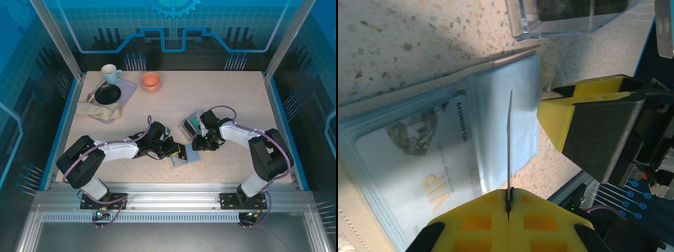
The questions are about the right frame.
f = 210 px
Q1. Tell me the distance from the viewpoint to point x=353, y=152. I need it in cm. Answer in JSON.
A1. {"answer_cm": 8}

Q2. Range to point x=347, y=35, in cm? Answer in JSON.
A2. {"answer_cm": 7}

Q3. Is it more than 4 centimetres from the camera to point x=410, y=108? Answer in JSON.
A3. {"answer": true}

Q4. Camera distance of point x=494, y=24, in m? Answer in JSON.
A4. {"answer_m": 0.12}

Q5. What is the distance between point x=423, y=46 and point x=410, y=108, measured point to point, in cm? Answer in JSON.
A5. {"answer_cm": 3}

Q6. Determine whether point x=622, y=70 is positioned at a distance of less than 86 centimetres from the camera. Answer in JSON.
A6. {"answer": true}

